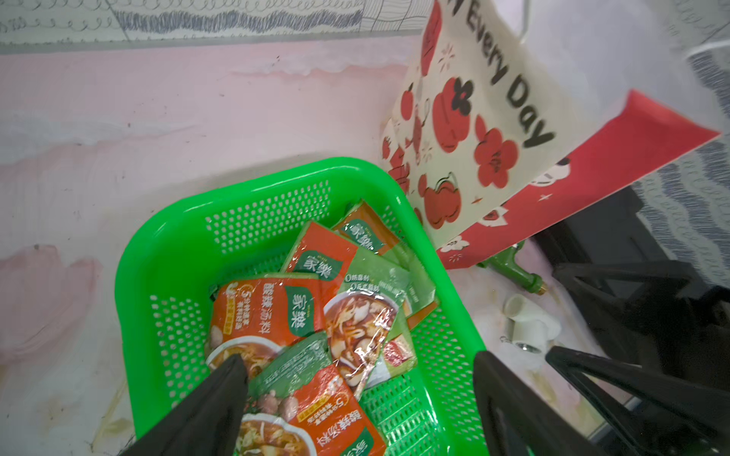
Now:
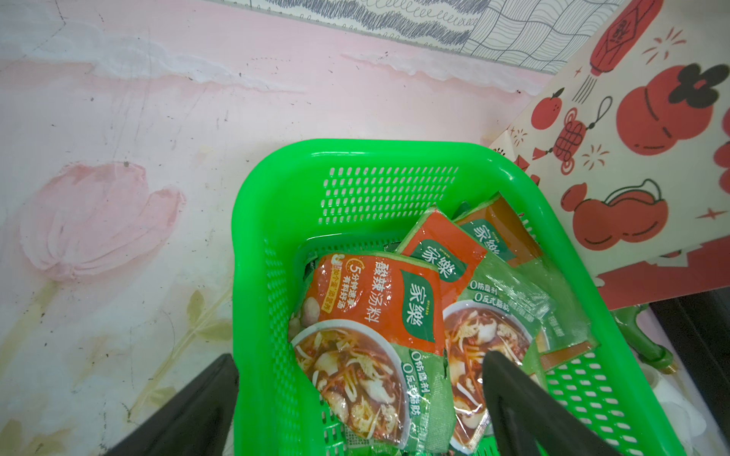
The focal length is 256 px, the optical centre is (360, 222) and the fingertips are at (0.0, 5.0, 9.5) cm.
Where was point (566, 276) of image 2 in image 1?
[417, 254]
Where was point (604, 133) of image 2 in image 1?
[429, 131]
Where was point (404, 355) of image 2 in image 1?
[291, 352]
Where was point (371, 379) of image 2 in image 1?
[269, 375]
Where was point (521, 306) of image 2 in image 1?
[389, 284]
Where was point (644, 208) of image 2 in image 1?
[451, 195]
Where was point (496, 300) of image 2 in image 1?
[368, 285]
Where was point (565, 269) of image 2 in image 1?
[416, 248]
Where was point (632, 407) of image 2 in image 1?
[463, 342]
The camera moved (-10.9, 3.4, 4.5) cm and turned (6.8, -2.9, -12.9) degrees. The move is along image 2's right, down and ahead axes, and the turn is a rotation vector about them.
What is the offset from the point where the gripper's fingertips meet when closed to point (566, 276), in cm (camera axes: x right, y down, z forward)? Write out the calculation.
Match in image 1: (417, 254)
Lens distortion: small
With the camera's turn undone = (417, 254) rotated by (-6.8, 2.9, 12.9) degrees = (420, 300)
Shift in x = 420 − 566 = -146 px
Pixels from centre = 420 − 360 = 60 px
Depth = (focal length × move right − pixels from centre × move ahead) / shift = (256 × (-10.9) − 60 × 4.5) / (-146) = (-2790.4 − 270) / (-146) = -3060.4 / (-146) = 21.0 cm
Right of the camera ≈ 17.0 cm
Down from the camera ≈ 4.2 cm
From the fingertips = (right, down, depth) − fingertips = (17.0, 4.2, 21.0) − (0.0, 5.0, 9.5) = (17.0, -0.8, 11.5) cm
Between the fingers? no
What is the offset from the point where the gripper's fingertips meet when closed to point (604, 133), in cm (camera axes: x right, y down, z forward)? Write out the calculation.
Match in image 1: (429, 131)
Lens distortion: small
With the camera's turn undone = (429, 131) rotated by (-6.8, 2.9, 12.9) degrees = (456, 181)
Shift in x = 456 − 604 = -148 px
Pixels from centre = 456 − 360 = 96 px
Depth = (focal length × move right − pixels from centre × move ahead) / shift = (256 × (-10.9) − 96 × 4.5) / (-148) = (-2790.4 − 432) / (-148) = -3222.4 / (-148) = 21.8 cm
Right of the camera ≈ 20.9 cm
Down from the camera ≈ -7.1 cm
From the fingertips = (right, down, depth) − fingertips = (20.9, -7.1, 21.8) − (0.0, 5.0, 9.5) = (20.9, -12.1, 12.3) cm
Between the fingers? no
